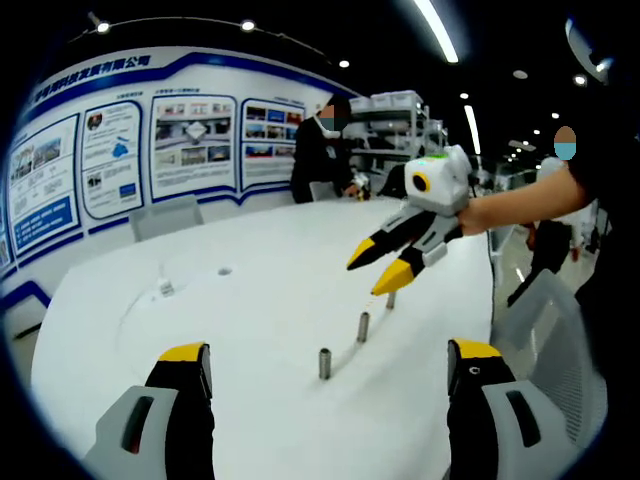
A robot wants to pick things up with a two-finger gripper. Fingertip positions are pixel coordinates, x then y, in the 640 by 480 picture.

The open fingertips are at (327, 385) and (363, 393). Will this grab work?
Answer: No

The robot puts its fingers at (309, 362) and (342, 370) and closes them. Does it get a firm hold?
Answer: Yes

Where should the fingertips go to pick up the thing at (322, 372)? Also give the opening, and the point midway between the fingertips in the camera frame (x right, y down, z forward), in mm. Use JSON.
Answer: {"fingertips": [[311, 365], [339, 366]], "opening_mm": 36, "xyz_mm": [0, 155, 238]}

